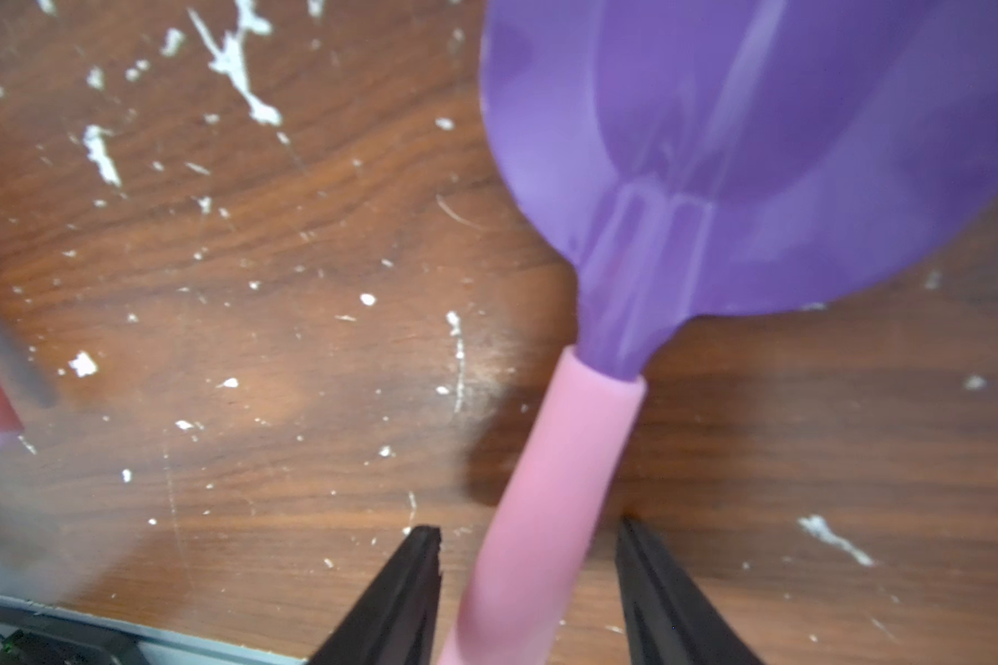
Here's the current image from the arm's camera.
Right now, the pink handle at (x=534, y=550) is 19mm from the gripper tips.
